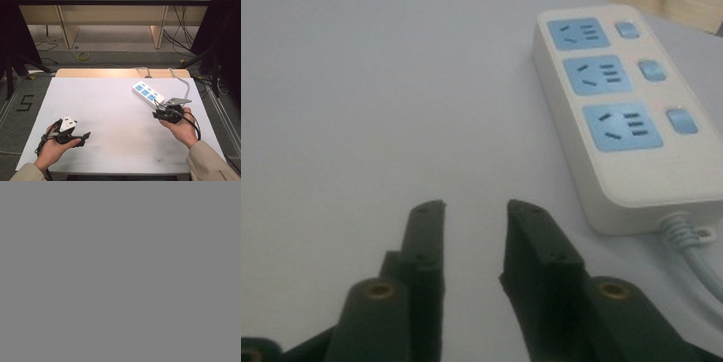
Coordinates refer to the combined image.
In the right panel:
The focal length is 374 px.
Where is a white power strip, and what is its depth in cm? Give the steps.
Pixel: (630, 112)
Opposite edges: (568, 163), (686, 85)
Size in pixels = sqrt((686 - 568)^2 + (163 - 85)^2) = 141 px
True size ≈ 8.1 cm
Depth = focal length * true size / size in pixels = 374 * 8.1 / 141 = 21.5 cm
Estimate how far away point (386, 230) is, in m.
0.202
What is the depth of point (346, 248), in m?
0.197
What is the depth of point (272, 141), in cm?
24.2
